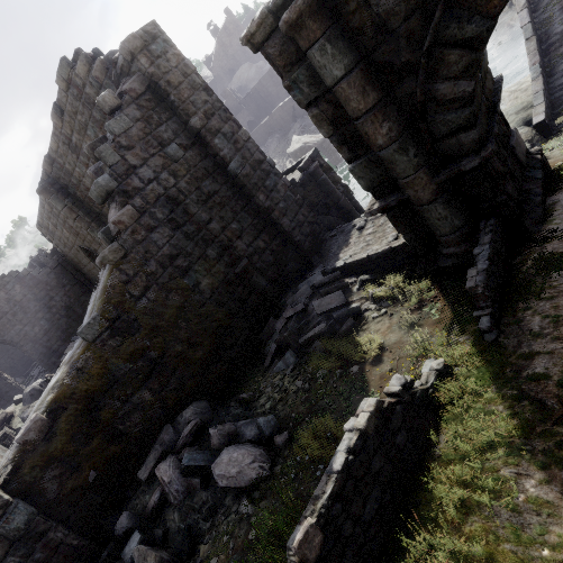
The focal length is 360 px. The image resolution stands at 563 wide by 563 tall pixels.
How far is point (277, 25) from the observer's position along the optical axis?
5.67m

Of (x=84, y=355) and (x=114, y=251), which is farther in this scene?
(x=114, y=251)

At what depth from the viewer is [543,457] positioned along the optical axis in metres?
3.38

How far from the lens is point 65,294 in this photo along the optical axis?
23916 millimetres

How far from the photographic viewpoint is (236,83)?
250 feet

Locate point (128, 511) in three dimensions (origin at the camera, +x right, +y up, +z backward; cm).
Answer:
(-273, -410, -611)

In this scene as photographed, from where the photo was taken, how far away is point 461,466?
3.78 metres

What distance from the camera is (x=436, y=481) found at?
3825 mm

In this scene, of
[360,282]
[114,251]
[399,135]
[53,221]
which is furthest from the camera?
[53,221]

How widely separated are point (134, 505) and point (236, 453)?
2.37 m

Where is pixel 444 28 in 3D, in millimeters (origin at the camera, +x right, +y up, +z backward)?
(2125, 3324, -4984)

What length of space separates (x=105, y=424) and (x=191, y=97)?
8.03m

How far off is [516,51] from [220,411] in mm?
26170

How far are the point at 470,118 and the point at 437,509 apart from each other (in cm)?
525

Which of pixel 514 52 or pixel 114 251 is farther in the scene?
pixel 514 52

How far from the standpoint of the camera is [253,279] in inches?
383

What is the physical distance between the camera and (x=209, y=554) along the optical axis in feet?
16.6

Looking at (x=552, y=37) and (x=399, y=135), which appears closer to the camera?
(x=399, y=135)

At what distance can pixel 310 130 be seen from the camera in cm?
3962

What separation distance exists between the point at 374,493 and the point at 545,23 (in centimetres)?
1769

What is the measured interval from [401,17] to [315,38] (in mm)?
1172

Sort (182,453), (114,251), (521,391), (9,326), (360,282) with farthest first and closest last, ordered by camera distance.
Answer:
(9,326)
(360,282)
(114,251)
(182,453)
(521,391)

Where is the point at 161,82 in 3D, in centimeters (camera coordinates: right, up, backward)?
(-298, 487, -880)
